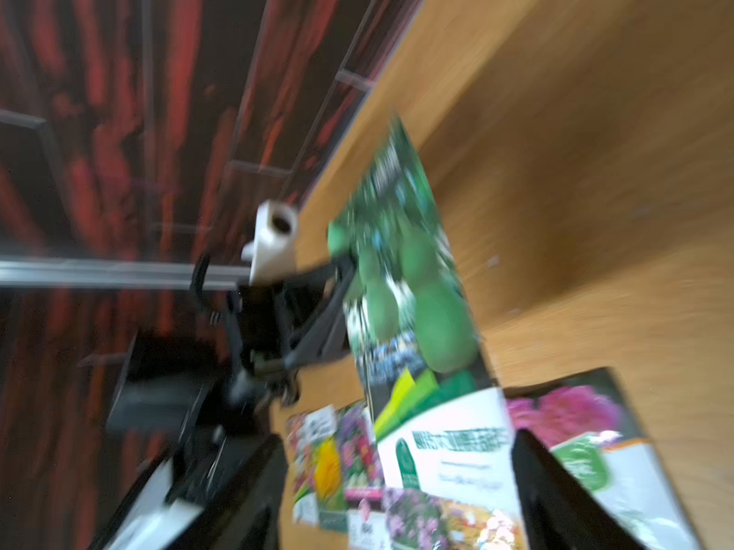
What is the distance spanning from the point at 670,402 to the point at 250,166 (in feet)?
2.09

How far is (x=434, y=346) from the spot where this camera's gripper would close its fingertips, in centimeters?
5.9

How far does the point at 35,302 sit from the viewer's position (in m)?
0.76

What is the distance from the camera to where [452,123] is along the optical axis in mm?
316

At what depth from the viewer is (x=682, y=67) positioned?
0.16 meters

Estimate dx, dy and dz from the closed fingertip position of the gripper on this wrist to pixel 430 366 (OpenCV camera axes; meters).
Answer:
(0.023, -0.008, 0.053)

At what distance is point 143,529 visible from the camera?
26.8cm

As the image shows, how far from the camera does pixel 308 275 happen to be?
232mm

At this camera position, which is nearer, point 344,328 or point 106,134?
point 344,328

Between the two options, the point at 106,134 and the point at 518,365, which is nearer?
the point at 518,365

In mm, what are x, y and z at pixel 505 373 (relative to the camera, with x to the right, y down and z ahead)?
(119, 79, 255)

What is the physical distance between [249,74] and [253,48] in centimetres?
3.5

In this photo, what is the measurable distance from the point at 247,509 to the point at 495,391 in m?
0.09

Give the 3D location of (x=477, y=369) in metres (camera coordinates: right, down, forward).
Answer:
(0.047, 0.037, 0.127)

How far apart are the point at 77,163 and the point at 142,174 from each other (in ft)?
0.27

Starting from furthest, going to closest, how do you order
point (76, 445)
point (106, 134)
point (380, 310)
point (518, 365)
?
point (76, 445)
point (106, 134)
point (518, 365)
point (380, 310)

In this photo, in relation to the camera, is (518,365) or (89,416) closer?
(518,365)

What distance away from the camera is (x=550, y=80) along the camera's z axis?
0.752 feet

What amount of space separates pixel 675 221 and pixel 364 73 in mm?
435

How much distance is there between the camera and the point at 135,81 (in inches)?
16.83

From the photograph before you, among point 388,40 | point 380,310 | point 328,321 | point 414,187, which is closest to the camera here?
point 414,187

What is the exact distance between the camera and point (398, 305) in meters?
0.17

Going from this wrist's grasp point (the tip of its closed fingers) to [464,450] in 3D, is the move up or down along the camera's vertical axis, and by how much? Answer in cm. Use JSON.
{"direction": "down", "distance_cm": 2.3}

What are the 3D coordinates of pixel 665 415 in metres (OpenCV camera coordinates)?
(0.174, 0.077, 0.166)

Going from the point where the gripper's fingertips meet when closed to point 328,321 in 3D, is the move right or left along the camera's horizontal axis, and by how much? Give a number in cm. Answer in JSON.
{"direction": "left", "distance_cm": 3.5}

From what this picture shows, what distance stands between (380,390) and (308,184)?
0.56 m

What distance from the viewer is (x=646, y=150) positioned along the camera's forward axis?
0.581 feet
